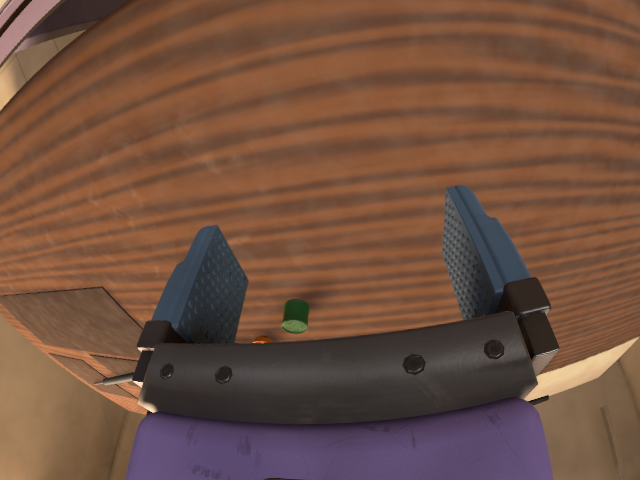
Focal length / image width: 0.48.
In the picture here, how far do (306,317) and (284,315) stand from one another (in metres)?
0.043

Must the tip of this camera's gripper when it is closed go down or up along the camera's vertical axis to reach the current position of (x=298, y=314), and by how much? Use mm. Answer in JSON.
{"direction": "down", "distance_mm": 141}

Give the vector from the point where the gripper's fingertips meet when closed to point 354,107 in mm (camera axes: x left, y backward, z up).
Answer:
(-35, -209, 158)

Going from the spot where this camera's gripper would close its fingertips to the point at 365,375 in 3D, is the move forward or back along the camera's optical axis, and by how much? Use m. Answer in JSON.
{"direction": "back", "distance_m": 0.073}

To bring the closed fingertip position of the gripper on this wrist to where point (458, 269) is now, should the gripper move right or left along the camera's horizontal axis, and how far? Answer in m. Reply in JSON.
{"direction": "right", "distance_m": 0.046}

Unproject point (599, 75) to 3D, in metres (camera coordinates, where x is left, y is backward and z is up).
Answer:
(-0.396, -0.257, 0.233)

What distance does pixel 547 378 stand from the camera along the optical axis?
0.967 meters

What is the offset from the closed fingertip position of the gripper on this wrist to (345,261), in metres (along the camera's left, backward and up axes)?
(-0.037, -0.384, -0.037)

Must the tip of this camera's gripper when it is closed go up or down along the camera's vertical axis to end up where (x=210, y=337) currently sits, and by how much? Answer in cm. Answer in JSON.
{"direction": "down", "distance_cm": 3.7}

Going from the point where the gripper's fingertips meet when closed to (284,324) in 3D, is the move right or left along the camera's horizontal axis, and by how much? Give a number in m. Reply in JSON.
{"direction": "left", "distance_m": 0.074}

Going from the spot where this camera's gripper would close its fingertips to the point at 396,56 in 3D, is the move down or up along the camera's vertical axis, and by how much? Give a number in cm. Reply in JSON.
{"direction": "up", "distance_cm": 20.7}

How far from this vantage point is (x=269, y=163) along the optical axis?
39.6 cm

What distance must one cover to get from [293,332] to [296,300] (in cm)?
6.6

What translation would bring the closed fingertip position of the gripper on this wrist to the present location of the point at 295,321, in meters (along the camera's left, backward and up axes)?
(0.053, -0.432, -0.154)

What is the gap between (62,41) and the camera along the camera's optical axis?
0.813 metres

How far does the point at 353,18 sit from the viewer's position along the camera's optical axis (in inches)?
10.58

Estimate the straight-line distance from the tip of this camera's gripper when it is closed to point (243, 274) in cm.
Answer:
4.8

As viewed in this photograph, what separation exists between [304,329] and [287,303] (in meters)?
0.061

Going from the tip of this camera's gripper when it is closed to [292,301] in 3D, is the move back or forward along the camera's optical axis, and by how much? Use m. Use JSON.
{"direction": "forward", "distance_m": 0.457}

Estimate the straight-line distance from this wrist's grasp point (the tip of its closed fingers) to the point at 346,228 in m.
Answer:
0.338
